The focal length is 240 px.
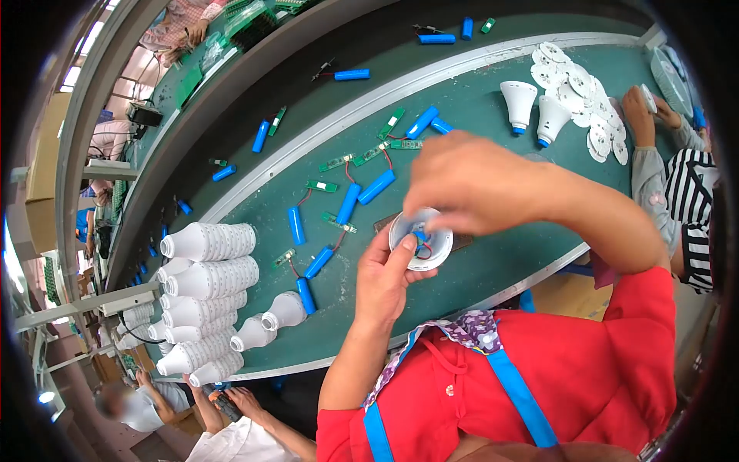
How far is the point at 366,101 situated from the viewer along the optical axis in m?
0.360

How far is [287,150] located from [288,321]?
0.310 meters

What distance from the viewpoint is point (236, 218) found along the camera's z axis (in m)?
0.444

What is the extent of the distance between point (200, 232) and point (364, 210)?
0.270 m

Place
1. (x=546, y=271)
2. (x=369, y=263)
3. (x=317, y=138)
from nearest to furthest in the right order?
(x=369, y=263) → (x=546, y=271) → (x=317, y=138)

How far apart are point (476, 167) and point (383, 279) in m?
0.133

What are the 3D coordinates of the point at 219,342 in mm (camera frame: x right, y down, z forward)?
(-331, 223, 412)

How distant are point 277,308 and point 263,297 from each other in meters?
0.096

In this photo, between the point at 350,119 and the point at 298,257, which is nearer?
the point at 350,119

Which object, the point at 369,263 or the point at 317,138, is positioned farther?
the point at 317,138

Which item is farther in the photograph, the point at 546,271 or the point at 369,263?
the point at 546,271

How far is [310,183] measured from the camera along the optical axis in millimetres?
389

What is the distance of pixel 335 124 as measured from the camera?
376 millimetres

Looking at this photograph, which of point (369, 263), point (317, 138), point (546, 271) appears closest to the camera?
point (369, 263)

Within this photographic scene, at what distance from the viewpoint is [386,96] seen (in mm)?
351

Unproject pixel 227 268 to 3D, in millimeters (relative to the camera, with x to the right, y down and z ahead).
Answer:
(-248, 47, 360)

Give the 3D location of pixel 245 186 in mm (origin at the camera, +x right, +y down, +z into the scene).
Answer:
(-254, -114, 432)

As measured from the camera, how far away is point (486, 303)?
13.67 inches

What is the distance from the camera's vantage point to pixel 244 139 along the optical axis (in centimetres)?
44.0

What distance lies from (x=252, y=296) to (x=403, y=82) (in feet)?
1.684

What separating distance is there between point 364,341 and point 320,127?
35.5 cm

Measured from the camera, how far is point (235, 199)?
44.1 cm

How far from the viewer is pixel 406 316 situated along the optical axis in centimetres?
38.2
